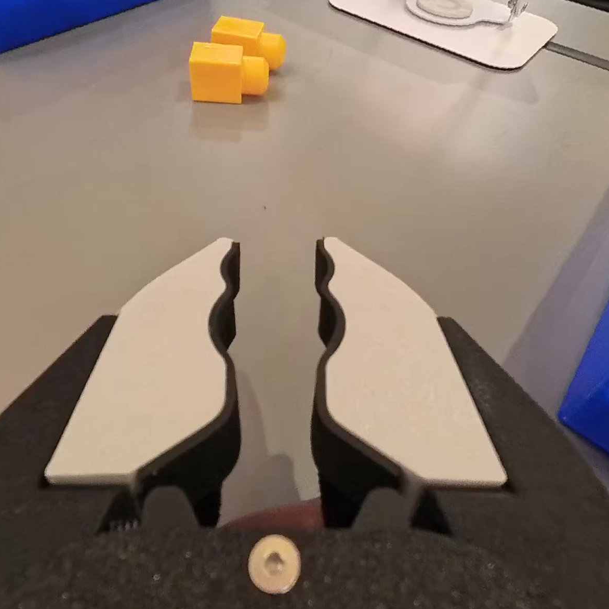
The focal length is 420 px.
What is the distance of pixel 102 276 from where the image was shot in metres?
0.211

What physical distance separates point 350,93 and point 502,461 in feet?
1.126

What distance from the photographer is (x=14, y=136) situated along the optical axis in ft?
0.865

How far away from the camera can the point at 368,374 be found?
0.081m

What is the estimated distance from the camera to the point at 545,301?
0.238m

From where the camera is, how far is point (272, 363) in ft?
0.644

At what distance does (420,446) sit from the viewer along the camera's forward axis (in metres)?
0.070

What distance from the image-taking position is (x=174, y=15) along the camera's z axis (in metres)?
0.395

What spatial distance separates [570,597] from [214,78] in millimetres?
332

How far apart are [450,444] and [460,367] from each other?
0.018 m

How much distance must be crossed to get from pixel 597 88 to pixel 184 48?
0.388 m

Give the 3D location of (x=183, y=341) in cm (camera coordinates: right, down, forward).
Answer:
(-2.5, 0.7, 8.6)

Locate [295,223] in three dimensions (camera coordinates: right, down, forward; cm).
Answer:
(-0.6, -5.1, 25.0)

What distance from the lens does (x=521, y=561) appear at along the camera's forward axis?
5.8 cm

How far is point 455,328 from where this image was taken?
0.307 feet

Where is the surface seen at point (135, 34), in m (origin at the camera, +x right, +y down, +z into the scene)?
(-0.159, -0.254, 0.363)

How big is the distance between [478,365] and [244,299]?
14.6cm
